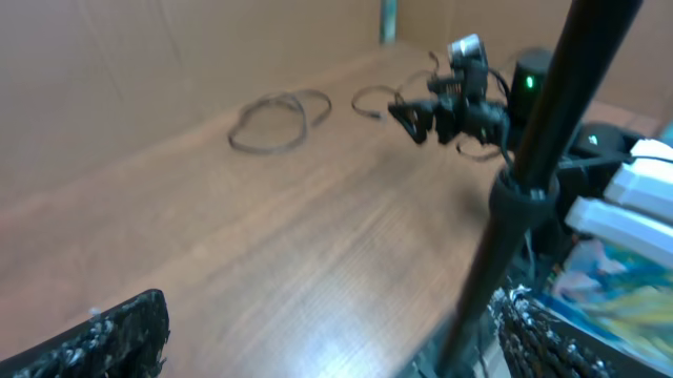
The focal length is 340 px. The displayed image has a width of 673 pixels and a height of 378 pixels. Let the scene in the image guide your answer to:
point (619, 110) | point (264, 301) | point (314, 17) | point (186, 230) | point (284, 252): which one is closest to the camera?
point (264, 301)

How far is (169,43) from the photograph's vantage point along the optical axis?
0.751m

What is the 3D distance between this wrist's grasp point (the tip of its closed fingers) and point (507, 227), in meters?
0.150

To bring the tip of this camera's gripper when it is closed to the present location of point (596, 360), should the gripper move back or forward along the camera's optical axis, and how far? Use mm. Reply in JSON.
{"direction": "back", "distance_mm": 33}

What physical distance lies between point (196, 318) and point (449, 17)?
1.044 metres

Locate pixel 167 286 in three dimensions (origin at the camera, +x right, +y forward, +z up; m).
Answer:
(-0.264, 0.527, -0.150)

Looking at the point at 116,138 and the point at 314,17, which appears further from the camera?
the point at 314,17

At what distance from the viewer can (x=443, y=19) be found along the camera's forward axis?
3.447 ft

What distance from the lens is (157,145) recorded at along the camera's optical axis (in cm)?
81.3

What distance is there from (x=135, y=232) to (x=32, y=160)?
290 millimetres

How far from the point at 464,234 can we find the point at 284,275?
302 millimetres

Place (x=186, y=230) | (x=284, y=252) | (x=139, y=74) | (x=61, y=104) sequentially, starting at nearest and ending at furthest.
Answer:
(x=284, y=252) → (x=186, y=230) → (x=61, y=104) → (x=139, y=74)

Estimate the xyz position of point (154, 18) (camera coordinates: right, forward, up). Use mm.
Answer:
(-385, 708, 359)

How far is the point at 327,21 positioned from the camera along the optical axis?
1.006 metres

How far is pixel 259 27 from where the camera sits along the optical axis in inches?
34.41

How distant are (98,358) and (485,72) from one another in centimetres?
48.4

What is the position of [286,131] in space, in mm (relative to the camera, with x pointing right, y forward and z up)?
(-124, 824, 139)

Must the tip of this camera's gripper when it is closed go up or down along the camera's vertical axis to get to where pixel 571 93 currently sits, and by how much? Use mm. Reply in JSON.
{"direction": "up", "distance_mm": 75}

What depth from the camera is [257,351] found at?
17.60 inches

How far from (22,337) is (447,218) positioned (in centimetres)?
66.5

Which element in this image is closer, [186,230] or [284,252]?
[284,252]

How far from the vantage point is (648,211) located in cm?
35.3

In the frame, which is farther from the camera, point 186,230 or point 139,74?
point 139,74

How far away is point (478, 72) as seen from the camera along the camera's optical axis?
0.442 meters

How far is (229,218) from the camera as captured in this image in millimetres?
623

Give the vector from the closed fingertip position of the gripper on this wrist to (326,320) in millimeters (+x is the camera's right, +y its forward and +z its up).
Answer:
(-15, 377, -148)

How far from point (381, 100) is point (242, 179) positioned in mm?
433
